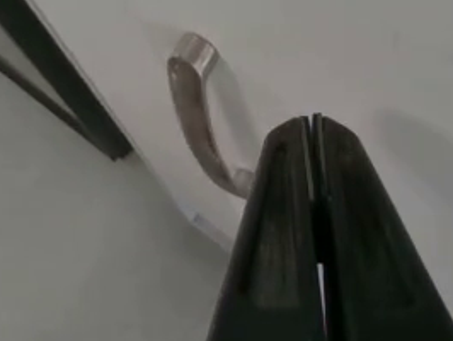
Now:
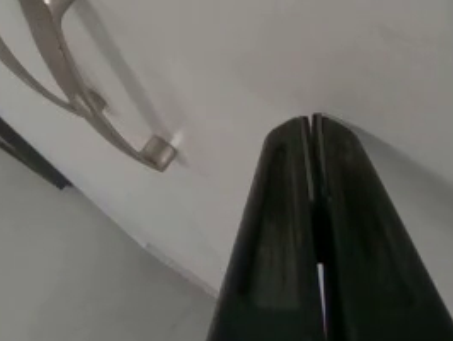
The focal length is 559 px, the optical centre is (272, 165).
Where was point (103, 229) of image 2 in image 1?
[149, 202]
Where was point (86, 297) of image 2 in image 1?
[129, 265]
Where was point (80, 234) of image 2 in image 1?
[127, 205]
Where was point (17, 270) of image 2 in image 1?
[65, 234]
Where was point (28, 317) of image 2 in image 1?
[72, 280]
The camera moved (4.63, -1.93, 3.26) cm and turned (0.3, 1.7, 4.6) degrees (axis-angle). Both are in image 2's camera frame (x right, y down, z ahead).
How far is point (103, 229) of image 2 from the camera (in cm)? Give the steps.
Match in image 1: (149, 202)
Lens distortion: small
Corrected for the turn = (149, 202) rotated by (-0.3, -1.7, -4.6) degrees = (135, 216)
Disparity in x = 135 − 103 = 32 px
Pixels from centre = 135 − 272 = -137 px
Depth = (focal length × move right − pixels from centre × move ahead) ÷ disparity = (559 × 4.63 − (-137) × 3.26) ÷ 32 = (2588.17 − (-446.62)) ÷ 32 = 3034.79 ÷ 32 = 94.8 cm
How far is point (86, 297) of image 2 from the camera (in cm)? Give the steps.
Match in image 1: (129, 265)
Lens distortion: small
Corrected for the turn = (129, 265) rotated by (-0.3, -1.7, -4.6) degrees = (120, 281)
Disparity in x = 120 − 86 = 34 px
Pixels from centre = 120 − 272 = -152 px
Depth = (focal length × move right − pixels from centre × move ahead) ÷ disparity = (559 × 4.63 − (-152) × 3.26) ÷ 34 = (2588.17 − (-495.52)) ÷ 34 = 3083.69 ÷ 34 = 90.7 cm
